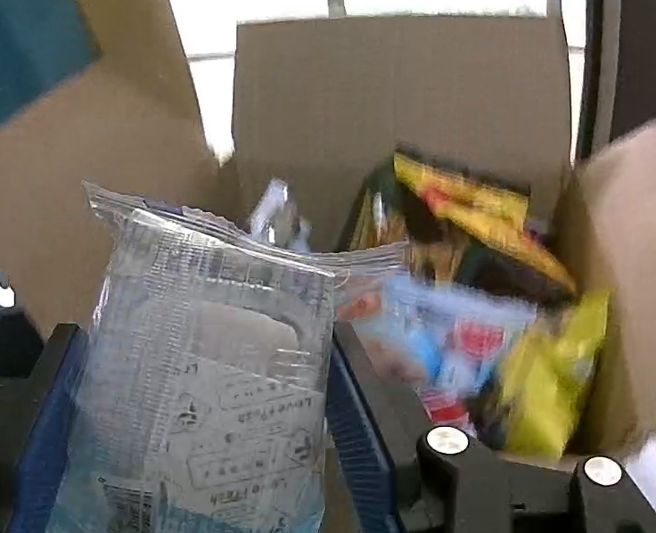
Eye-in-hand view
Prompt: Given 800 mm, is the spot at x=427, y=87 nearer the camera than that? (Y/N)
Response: Y.

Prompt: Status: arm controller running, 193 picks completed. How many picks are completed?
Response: The arm has completed 193 picks.

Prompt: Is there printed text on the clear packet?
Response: Yes, there is

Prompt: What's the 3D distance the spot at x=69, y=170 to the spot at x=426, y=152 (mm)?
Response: Approximately 244 mm.

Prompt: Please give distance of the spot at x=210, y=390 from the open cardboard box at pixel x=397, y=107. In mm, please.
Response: Approximately 320 mm.

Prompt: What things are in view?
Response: Gripper, clear plastic packet, cardboard box, colourful packages

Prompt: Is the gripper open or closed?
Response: Partly open, around a clear packet

